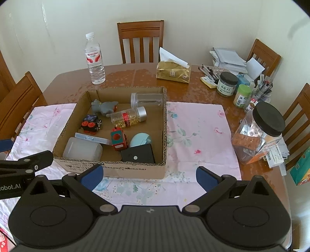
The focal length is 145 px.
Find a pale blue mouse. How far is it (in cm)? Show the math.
Location: (140, 139)
Edge pixels: (130, 141), (150, 137)
Size in pixels = √((150 − 130)² + (141 − 137)²) = 20 px
Physical size ≈ 4.8 cm
Distance = focal length × physical size / size in pixels = 145 × 4.8 / 20 = 34.8 cm
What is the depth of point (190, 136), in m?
0.381
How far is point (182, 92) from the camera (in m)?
0.502
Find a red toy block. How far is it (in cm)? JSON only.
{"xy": [118, 138], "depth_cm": 31.5}
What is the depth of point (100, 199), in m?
0.062
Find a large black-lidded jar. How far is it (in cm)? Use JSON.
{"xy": [259, 131], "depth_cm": 25.1}
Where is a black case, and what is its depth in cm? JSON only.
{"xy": [138, 154], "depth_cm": 30.6}
